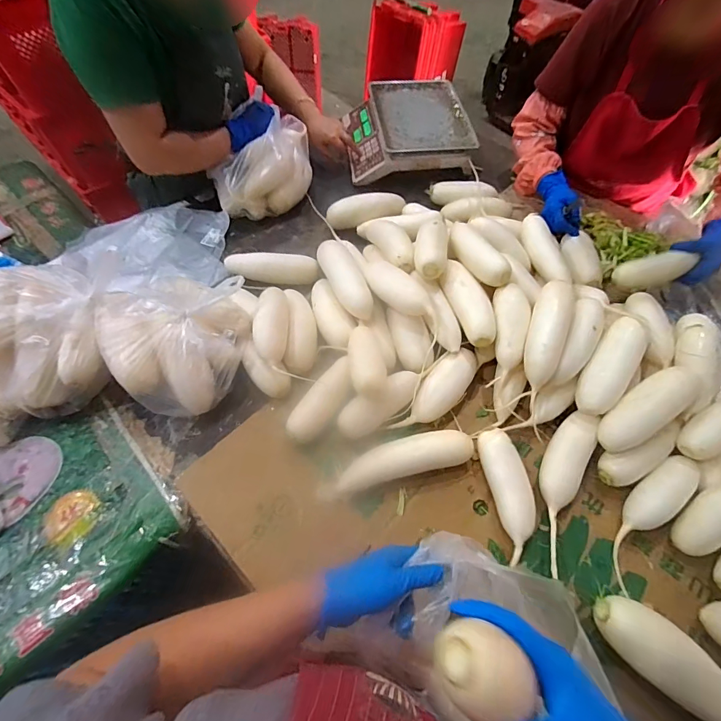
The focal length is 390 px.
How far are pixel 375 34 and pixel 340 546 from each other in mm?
2764

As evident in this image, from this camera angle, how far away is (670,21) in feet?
2.271

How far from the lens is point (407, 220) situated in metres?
0.806

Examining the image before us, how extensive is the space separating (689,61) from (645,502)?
0.787 m

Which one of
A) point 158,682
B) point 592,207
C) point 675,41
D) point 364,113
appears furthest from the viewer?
point 364,113

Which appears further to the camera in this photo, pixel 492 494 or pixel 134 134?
pixel 134 134

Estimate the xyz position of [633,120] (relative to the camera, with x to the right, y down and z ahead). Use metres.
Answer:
(0.578, -0.508, 0.820)

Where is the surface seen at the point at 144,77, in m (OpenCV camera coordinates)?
(-0.405, -0.532, 0.727)

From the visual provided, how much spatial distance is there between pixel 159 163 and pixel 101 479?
65.1 cm

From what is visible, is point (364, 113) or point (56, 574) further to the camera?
point (364, 113)

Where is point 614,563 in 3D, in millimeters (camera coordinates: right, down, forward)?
(370, 296, 564)

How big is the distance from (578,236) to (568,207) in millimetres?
68

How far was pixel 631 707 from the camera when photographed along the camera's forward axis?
480 millimetres

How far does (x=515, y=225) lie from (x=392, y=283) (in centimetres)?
31.0

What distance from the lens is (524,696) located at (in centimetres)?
29.3

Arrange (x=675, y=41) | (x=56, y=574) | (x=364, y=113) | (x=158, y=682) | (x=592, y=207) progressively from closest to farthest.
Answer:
(x=158, y=682) < (x=56, y=574) < (x=675, y=41) < (x=592, y=207) < (x=364, y=113)

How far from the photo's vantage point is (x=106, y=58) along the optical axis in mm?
696

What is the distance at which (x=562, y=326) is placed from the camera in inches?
24.31

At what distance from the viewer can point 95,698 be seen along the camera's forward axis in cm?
22.0

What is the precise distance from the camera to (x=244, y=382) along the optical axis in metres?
0.711

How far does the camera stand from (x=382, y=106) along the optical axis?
1.048m

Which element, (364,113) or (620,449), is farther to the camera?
(364,113)

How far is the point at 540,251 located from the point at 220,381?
0.658 meters
